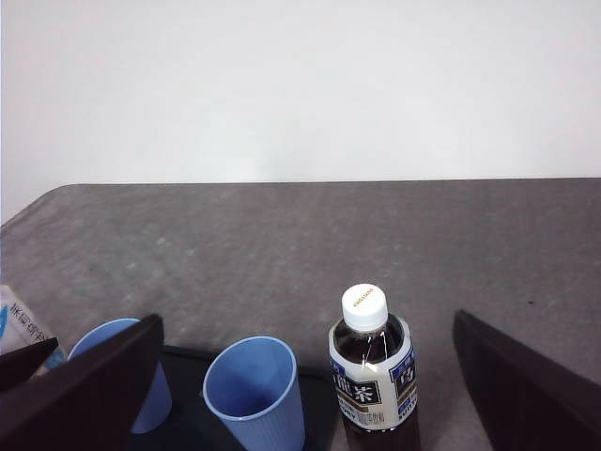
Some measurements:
Question: Left or right of the claw is the cups?
Answer: left

Question: How far should the fingers shift up or down, in the wrist frame, to be in line with the dark oolong tea bottle?
Answer: down by 12.5 cm

Question: Approach-axis distance from fingertips to the cups, please.
Answer: 23.2 cm

Question: How far past the fingertips, in the pointing direction, is the dark oolong tea bottle?
Answer: 12.7 cm

